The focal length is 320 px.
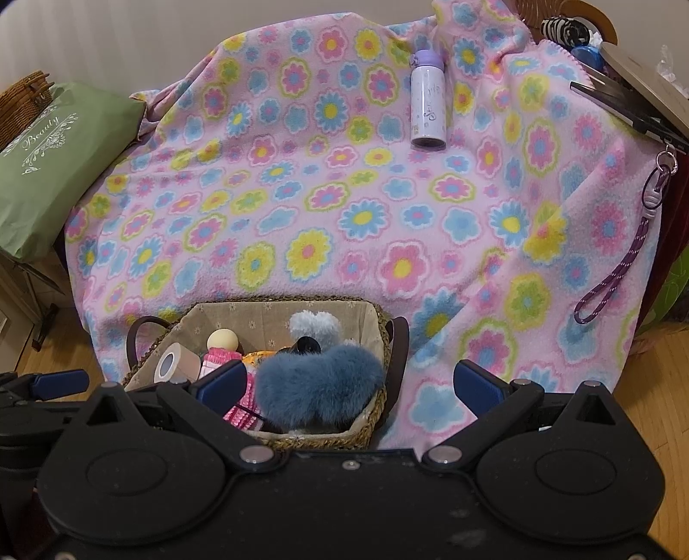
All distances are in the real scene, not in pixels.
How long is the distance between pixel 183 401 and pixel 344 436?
0.146 meters

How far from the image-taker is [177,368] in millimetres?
245

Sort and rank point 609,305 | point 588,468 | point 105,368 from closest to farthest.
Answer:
point 588,468
point 609,305
point 105,368

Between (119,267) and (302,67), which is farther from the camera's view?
(302,67)

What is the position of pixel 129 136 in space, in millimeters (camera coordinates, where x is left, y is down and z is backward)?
(512, -336, -545)

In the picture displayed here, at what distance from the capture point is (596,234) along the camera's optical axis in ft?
0.746

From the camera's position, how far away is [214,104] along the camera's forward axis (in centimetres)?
54.1

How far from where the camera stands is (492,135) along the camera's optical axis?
0.415 meters

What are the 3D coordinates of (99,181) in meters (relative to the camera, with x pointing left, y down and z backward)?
(0.527, -0.212, -0.484)

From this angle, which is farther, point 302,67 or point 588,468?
point 302,67

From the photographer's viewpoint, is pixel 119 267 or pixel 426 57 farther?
pixel 426 57

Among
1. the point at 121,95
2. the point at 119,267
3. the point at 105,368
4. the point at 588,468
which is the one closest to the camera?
the point at 588,468

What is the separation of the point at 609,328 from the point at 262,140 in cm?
62.5

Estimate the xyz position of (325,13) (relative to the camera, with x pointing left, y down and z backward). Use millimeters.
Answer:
(55, -527, -459)

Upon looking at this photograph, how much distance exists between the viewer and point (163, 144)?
583 mm

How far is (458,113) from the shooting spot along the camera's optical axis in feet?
1.624

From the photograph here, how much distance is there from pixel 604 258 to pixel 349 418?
258 millimetres

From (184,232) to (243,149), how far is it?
238 mm

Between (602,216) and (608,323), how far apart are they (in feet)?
0.321

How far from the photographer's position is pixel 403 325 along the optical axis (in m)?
0.252

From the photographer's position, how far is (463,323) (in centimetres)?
30.8

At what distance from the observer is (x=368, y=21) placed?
44.9cm

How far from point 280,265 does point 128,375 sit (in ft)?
0.690
